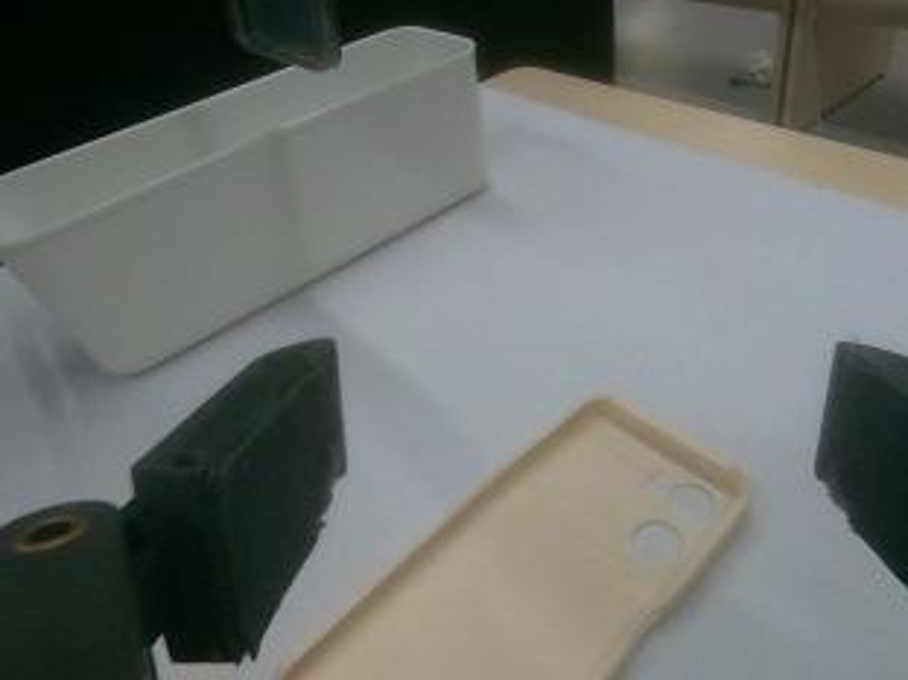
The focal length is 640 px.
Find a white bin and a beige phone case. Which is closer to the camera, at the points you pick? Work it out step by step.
White bin: pixel (167, 226), depth ≈ 31.2 cm
Beige phone case: pixel (526, 596), depth ≈ 21.7 cm
Compare the depths: 21.7 < 31.2
Closer: beige phone case
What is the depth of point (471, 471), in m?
0.26
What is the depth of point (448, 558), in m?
0.23
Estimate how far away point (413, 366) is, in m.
0.32
